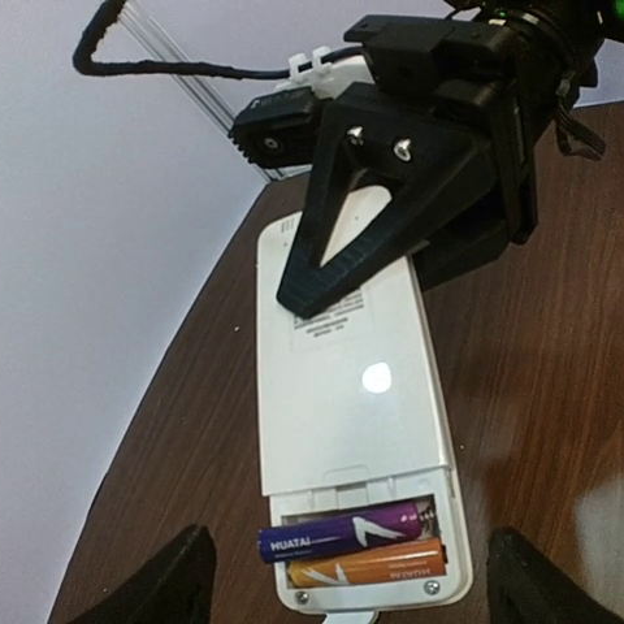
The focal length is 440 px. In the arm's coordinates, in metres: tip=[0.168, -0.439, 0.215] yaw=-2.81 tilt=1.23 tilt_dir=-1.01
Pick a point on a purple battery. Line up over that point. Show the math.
Purple battery: pixel (362, 529)
Where the gripper would land: (377, 560)
Offset right in the picture ~ -0.002 m
Offset up in the picture ~ 0.008 m
Picture right, in the arm's axes = (cos(yaw), sin(yaw)) = (cos(-2.81), sin(-2.81)) = (-0.946, -0.326)
Picture up, in the arm's axes = (-sin(yaw), cos(yaw)) = (0.326, -0.946)
Move = offset right * picture right + offset up * picture up = -0.002 * (-0.946, -0.326) + 0.008 * (0.326, -0.946) = (0.005, -0.007) m
Goal = tip + move = (0.168, -0.439) + (0.005, -0.007) = (0.173, -0.446) m
Distance to move = sqrt(0.005**2 + (-0.007)**2) = 0.009 m
Lined up to begin with (within 0.02 m)? 0.009 < 0.02, so yes
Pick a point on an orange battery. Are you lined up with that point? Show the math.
Orange battery: pixel (414, 559)
Where the gripper would land: (377, 560)
Offset right in the picture ~ 0.010 m
Offset up in the picture ~ 0.000 m
Picture right, in the arm's axes = (cos(yaw), sin(yaw)) = (cos(-2.81), sin(-2.81)) = (-0.946, -0.326)
Picture up, in the arm's axes = (-sin(yaw), cos(yaw)) = (0.326, -0.946)
Move = offset right * picture right + offset up * picture up = 0.010 * (-0.946, -0.326) + 0.000 * (0.326, -0.946) = (-0.009, -0.003) m
Goal = tip + move = (0.168, -0.439) + (-0.009, -0.003) = (0.159, -0.442) m
Distance to move = sqrt((-0.009)**2 + (-0.003)**2) = 0.009 m
Lined up (within 0.02 m)? 0.009 < 0.02, so yes
